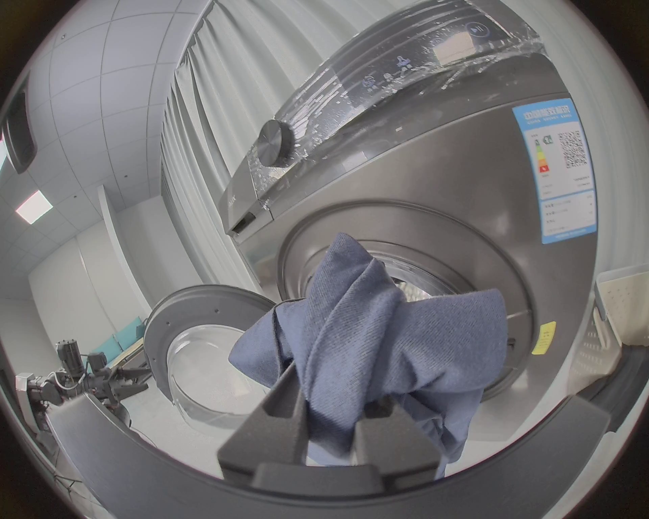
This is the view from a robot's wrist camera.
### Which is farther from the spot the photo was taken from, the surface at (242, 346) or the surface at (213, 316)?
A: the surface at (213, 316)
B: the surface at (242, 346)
A

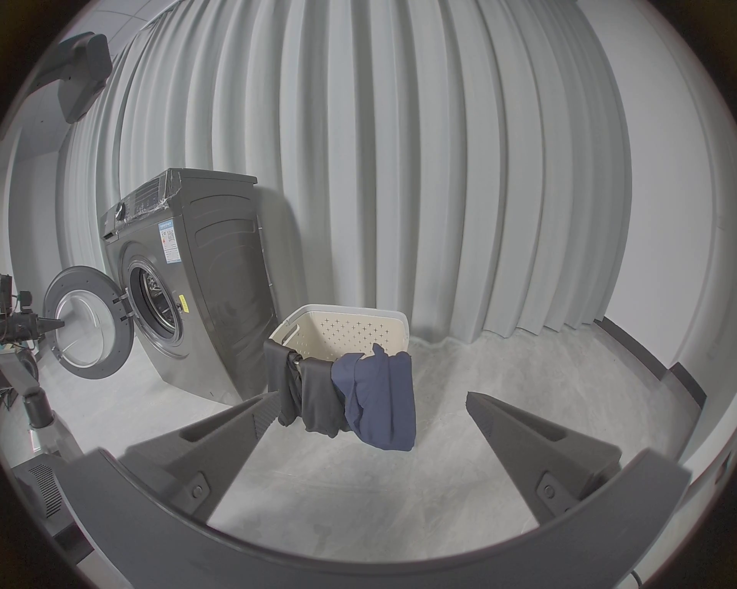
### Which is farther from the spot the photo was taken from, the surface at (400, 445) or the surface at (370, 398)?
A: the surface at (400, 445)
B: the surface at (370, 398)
A

